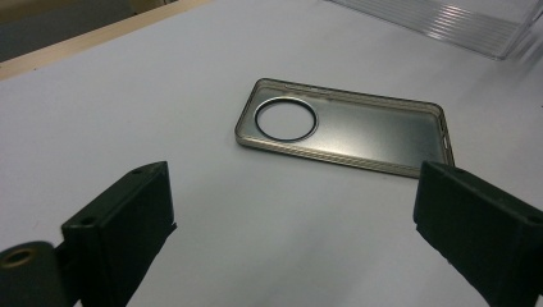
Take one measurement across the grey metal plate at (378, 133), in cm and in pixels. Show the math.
True size ≈ 17.4 cm
Edges: (242, 113), (449, 144)
Size in the image = sqrt((449 - 242)^2 + (144 - 113)^2) = 209 px
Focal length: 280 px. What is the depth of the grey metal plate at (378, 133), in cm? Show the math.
Distance from the camera = focal length * true size / size in the image = 280 * 17.4 / 209 = 23.3 cm
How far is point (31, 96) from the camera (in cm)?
27.3
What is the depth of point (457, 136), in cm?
22.9
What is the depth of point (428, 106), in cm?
25.2
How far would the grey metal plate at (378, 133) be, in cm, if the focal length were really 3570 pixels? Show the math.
Distance from the camera = focal length * true size / size in the image = 3570 * 17.4 / 209 = 297.2 cm
